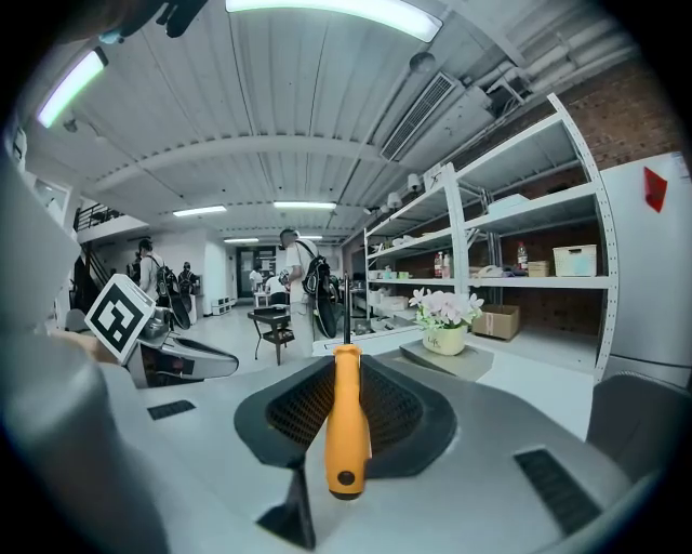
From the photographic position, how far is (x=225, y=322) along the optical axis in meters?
3.525

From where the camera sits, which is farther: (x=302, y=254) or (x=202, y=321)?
(x=202, y=321)

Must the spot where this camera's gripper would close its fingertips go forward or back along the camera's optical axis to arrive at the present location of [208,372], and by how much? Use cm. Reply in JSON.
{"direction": "forward", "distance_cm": 4.0}

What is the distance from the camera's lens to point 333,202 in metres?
2.961

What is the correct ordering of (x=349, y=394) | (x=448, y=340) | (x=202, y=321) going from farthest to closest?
(x=202, y=321)
(x=448, y=340)
(x=349, y=394)

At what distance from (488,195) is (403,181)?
72.48 inches

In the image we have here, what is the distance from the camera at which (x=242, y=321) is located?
12.124ft

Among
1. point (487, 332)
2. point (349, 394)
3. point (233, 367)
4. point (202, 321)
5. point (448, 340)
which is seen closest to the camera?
point (349, 394)

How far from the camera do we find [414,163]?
1.866 meters

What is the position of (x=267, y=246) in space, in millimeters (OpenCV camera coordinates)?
(-2485, -937, 4771)

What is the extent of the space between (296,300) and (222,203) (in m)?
3.286

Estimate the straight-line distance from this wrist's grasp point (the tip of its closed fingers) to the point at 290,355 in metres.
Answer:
2.390

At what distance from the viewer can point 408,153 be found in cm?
166.5

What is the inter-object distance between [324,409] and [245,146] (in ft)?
8.169

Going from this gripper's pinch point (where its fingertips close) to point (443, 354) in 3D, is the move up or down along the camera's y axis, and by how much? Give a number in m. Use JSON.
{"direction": "down", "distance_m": 0.172}

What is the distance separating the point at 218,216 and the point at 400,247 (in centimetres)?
454.3

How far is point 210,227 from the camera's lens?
13.435 feet

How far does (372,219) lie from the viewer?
13.187 ft

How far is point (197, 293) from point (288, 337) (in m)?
4.122

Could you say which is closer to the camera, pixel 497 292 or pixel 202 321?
pixel 497 292

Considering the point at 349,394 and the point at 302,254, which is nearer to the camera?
the point at 349,394

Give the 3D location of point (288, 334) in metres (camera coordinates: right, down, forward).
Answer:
(-0.767, 0.762, 1.991)

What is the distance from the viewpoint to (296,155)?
2.039 m

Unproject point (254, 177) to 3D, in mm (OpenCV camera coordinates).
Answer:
(-1627, -1726, 2401)

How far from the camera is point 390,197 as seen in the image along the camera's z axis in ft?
6.878

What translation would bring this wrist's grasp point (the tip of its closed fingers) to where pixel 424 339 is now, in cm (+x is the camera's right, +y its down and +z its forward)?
(25.5, 15.0, 37.3)

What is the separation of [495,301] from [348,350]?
183.7 cm
